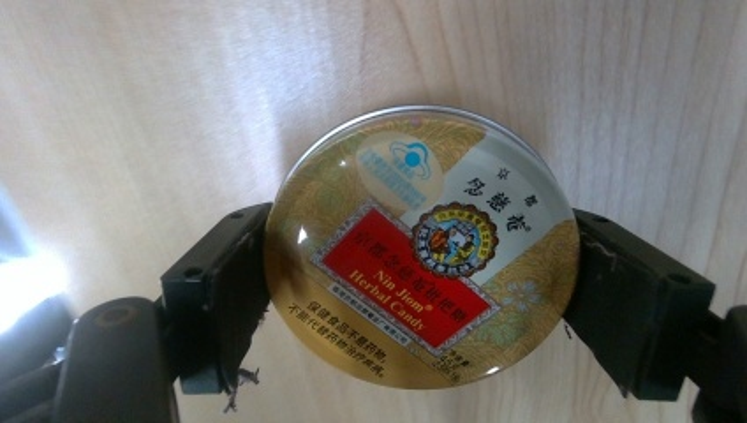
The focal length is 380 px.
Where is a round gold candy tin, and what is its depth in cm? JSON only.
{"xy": [421, 238], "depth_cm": 7.7}
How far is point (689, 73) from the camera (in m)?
0.093
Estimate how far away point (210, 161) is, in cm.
11.2
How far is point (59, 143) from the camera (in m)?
0.114
